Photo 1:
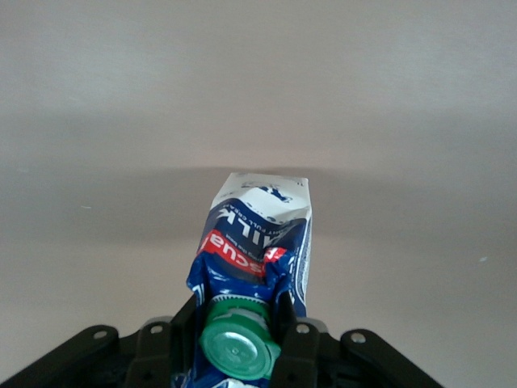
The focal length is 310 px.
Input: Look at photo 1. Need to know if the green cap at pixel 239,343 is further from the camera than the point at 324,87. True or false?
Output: false
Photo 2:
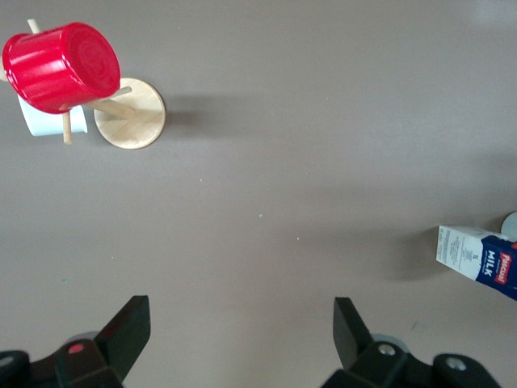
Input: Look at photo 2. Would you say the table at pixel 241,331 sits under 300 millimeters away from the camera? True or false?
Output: false
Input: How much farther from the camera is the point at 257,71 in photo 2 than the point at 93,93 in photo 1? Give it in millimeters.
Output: 220 millimeters
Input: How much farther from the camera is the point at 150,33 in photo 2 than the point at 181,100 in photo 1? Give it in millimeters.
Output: 211 millimeters
